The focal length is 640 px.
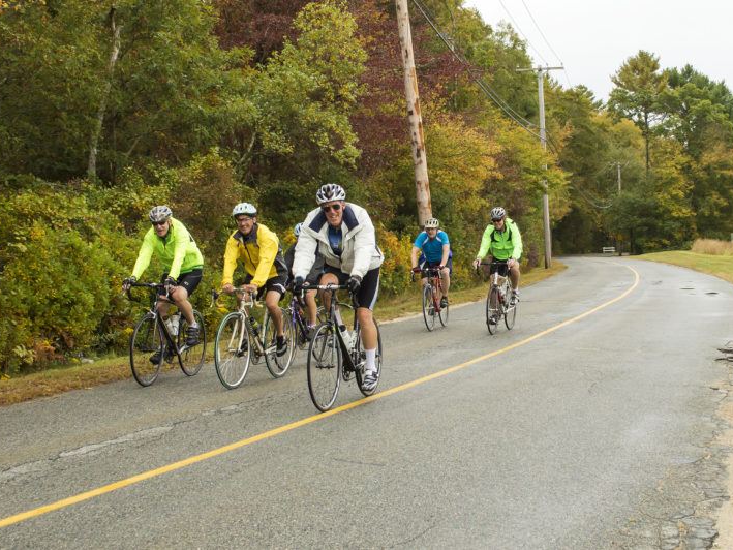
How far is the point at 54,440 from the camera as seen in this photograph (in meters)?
5.74

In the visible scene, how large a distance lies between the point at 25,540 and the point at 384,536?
211 cm

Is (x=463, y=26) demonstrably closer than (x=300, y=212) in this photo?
No

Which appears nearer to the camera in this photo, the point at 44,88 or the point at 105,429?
the point at 105,429

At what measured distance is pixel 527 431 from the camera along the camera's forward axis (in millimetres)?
5864

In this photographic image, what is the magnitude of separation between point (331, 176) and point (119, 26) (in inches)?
325

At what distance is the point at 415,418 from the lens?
633 cm

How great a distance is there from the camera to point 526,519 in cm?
400

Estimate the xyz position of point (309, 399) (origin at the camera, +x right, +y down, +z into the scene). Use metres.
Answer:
(-0.63, 1.39, 7.12)

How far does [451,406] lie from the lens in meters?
6.77

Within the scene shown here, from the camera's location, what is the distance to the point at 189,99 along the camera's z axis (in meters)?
14.7

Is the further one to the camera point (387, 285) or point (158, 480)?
point (387, 285)

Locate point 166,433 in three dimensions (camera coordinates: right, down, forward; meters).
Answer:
(-1.83, 1.45, 5.87)

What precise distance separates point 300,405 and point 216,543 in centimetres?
313

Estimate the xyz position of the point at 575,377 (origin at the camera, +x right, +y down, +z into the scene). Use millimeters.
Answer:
(2716, 1337, 8203)

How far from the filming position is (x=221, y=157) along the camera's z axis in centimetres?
1639

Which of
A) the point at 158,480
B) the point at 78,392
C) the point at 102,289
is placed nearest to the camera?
the point at 158,480

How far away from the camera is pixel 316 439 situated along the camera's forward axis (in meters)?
5.64

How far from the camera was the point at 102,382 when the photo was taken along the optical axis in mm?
8231

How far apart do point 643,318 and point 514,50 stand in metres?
41.3

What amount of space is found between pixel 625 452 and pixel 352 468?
2.30m

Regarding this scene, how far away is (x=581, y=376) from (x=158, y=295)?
5.54 meters

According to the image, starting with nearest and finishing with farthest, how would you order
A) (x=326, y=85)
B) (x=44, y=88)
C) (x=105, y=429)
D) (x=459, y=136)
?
(x=105, y=429)
(x=44, y=88)
(x=326, y=85)
(x=459, y=136)
